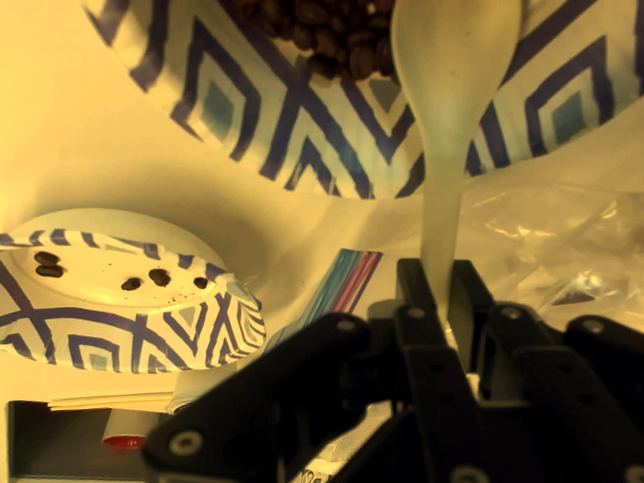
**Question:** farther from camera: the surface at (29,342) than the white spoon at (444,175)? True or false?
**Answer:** True.

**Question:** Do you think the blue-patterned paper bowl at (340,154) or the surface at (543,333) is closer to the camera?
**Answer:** The surface at (543,333).

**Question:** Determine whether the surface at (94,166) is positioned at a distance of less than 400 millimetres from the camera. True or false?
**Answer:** True.

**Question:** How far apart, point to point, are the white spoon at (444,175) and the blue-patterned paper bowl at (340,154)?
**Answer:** 34 millimetres.

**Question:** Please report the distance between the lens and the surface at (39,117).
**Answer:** 183 millimetres.

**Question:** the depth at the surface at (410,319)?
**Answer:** 124 millimetres.

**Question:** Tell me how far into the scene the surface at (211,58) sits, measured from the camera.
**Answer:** 135 millimetres.

